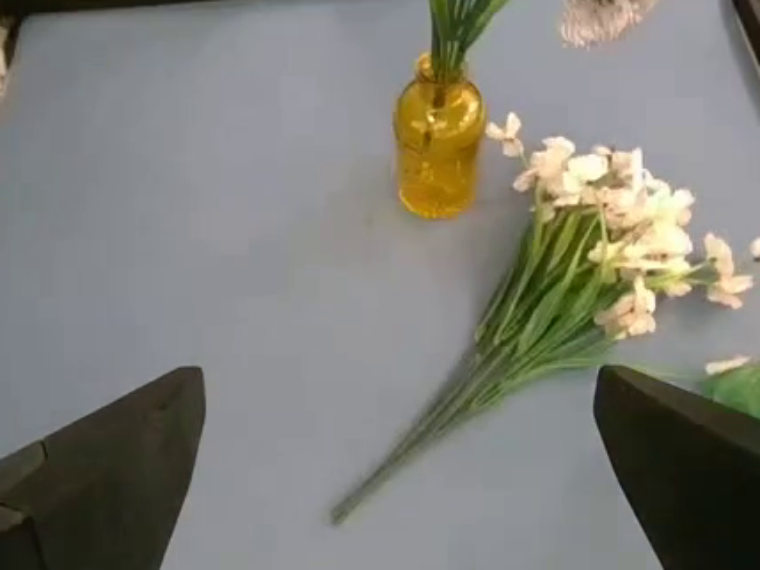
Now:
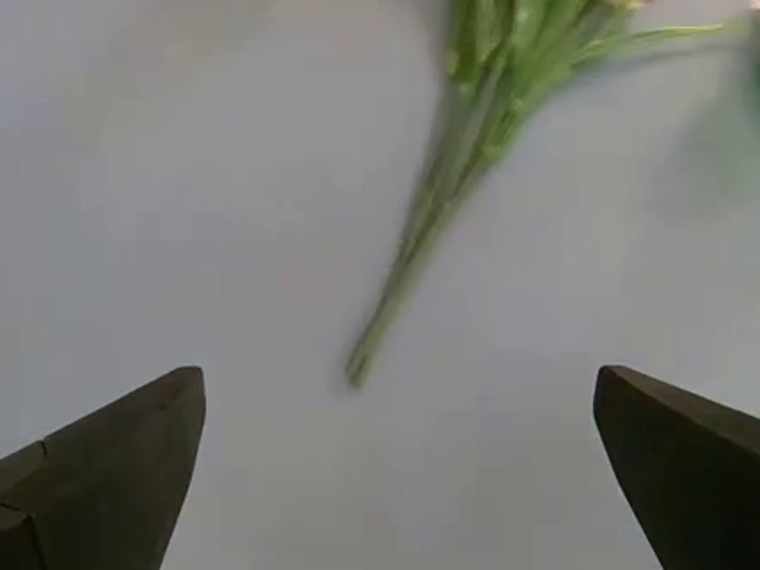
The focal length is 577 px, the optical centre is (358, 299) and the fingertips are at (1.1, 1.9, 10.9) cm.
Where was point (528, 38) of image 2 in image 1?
[530, 339]
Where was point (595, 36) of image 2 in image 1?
[579, 353]
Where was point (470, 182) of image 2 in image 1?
[456, 423]
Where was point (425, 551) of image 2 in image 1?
out of view
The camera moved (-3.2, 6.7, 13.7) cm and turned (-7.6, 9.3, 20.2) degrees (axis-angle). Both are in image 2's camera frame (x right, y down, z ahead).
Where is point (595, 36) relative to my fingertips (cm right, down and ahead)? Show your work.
Match in image 1: (579, 353)
Lens distortion: small
Without the rotation = (579, 353) rotated by (7.6, -9.3, -20.2) degrees = (471, 217)
Parallax in y = 217 - 36 = 181 px
Pixels from centre = 217 - 299 = -82 px
Depth = (focal length * move down - pixels from centre * move ahead) / parallax = (577 * 6.7 - (-82) * 13.7) / 181 = (3865.9 - (-1123.4)) / 181 = 4989.3 / 181 = 27.6 cm
Right of the camera ~ 11.5 cm
Down from the camera ~ -12.7 cm
From the fingertips = (right, down, depth) - fingertips = (11.5, -12.7, 27.6) - (1.1, 1.9, 10.9) = (10.4, -14.6, 16.7) cm
Between the fingers? no
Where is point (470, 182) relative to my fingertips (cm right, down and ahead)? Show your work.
Match in image 1: (456, 423)
Lens distortion: small
Without the rotation = (456, 423) rotated by (7.6, -9.3, -20.2) degrees = (385, 321)
Parallax in y = 321 - 182 = 139 px
Pixels from centre = 321 - 299 = 22 px
Depth = (focal length * move down - pixels from centre * move ahead) / parallax = (577 * 6.7 - 22 * 13.7) / 139 = (3865.9 - 301.4) / 139 = 3564.5 / 139 = 25.6 cm
Right of the camera = (x - centre x) * depth / focal length = (470 - 358) * 25.6 / 577 = 5.0 cm
Down from the camera = (y - centre y) * depth / focal length = (182 - 299) * 25.6 / 577 = -5.2 cm
From the fingertips = (right, down, depth) - fingertips = (5.0, -5.2, 25.6) - (1.1, 1.9, 10.9) = (3.9, -7.1, 14.7) cm
Between the fingers? no
